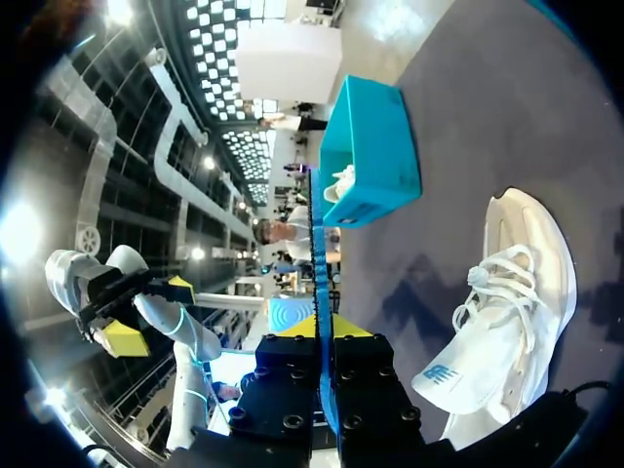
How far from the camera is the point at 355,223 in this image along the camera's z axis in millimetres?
616

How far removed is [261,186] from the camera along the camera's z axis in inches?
290.16

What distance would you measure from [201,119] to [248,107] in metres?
1.713

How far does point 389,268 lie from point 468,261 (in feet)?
0.798

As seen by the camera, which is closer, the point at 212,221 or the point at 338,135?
the point at 338,135

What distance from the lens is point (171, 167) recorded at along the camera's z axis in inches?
170.98

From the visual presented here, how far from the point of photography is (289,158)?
6951 mm

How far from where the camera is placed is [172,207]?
15.335 ft

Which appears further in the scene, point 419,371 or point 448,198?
point 419,371

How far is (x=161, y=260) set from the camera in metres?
4.281

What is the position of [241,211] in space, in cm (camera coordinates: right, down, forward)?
(-326.5, -110.0, 743.5)

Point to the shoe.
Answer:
[508,303]

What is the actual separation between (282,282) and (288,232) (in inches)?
136.21

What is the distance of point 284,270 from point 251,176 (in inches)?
203.53

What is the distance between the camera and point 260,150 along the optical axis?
6.838 meters

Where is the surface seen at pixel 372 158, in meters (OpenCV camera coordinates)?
(0.083, -0.143, 0.336)

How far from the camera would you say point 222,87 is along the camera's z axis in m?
4.433

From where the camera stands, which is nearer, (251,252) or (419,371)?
(419,371)

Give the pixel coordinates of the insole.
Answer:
[318, 244]
